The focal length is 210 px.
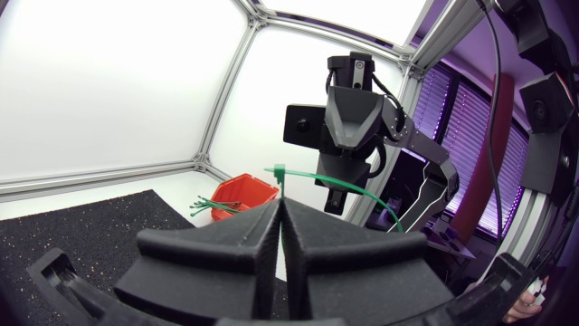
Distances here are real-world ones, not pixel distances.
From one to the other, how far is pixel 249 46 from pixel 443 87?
2.586 metres

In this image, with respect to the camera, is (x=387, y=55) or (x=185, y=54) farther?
(x=387, y=55)

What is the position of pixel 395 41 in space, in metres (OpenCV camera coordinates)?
(0.419, -0.387, 0.590)

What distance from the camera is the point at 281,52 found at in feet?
2.705

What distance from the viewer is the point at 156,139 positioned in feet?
2.167

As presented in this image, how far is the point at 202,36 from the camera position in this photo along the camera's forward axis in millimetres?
638

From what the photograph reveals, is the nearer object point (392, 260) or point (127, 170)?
point (392, 260)

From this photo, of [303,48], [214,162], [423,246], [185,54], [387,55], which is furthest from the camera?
[214,162]

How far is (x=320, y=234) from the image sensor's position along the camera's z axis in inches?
2.01

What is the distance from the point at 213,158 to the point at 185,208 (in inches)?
15.20

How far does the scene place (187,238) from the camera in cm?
4.1

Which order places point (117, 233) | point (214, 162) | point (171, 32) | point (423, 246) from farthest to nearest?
point (214, 162)
point (171, 32)
point (117, 233)
point (423, 246)

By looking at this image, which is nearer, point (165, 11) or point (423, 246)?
point (423, 246)

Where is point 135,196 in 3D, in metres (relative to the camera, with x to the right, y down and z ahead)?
(-0.425, 0.141, 0.478)

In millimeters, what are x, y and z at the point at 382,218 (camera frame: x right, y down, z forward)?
(708, 497, 1249)

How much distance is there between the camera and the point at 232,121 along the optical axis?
0.900 metres

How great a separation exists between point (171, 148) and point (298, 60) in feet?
2.089

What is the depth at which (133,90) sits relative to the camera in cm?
48.5

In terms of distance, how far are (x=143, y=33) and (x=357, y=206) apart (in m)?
0.923

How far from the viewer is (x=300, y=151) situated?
2.680 ft

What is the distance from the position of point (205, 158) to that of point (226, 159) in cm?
10.3

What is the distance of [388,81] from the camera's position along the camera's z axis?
704mm

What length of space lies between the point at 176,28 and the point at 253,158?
0.602 meters
